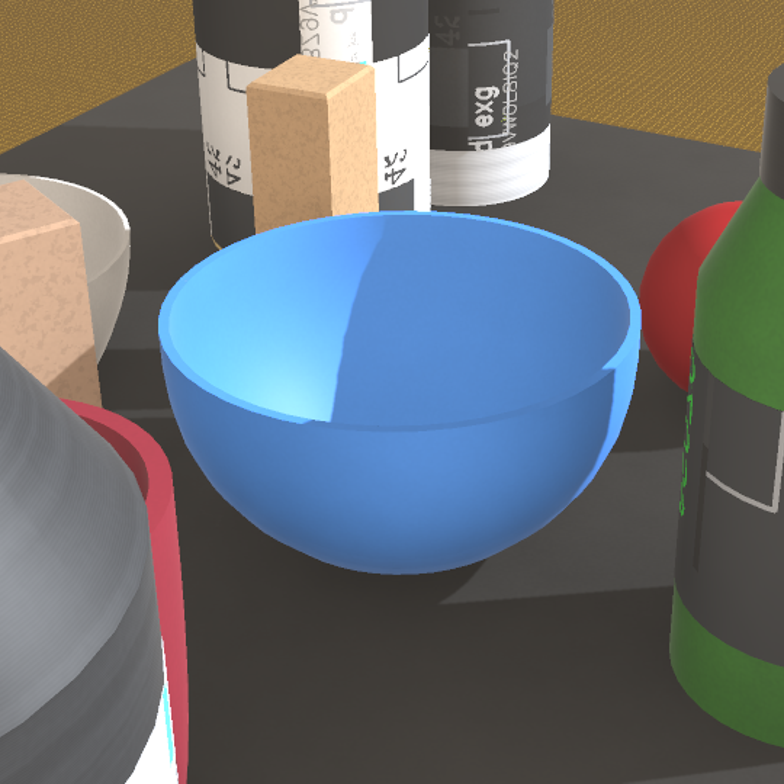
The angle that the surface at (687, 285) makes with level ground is 62°.
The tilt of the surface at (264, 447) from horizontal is 87°.
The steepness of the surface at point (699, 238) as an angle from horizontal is 36°.
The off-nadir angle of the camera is 60°.
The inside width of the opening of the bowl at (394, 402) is 7.7 cm.
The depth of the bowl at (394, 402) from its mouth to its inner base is 4.0 cm.
